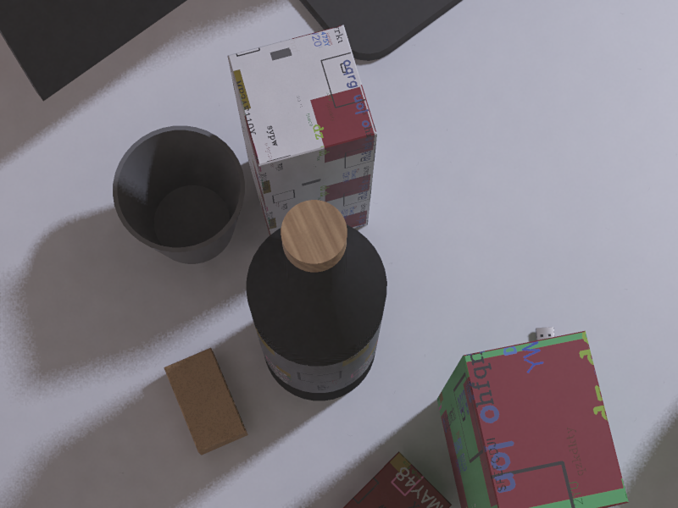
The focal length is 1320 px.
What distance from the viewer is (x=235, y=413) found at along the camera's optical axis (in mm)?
854

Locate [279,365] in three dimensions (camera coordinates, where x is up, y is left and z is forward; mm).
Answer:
(-66, 35, 779)

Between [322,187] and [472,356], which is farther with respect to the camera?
[322,187]

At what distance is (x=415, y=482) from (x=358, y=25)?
0.325m

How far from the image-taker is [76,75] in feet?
2.721

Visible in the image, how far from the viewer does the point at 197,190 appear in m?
0.910

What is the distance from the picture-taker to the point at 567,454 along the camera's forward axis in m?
0.692

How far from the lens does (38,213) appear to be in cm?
90.9

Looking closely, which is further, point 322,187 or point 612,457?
point 322,187

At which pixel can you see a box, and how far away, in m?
(306,125), 0.722 m

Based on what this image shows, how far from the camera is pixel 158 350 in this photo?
2.910 ft

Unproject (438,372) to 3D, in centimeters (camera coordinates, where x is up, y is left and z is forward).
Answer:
(-8.0, -6.7, 88.4)

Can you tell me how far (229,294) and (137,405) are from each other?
0.317 feet

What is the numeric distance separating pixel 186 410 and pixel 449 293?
19.5 cm

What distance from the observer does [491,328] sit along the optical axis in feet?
2.926

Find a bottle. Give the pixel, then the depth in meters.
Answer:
(317, 302), 0.659 meters

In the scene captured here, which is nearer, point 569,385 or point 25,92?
point 569,385

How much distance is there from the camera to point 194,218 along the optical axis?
2.969ft

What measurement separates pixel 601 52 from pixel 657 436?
0.901ft
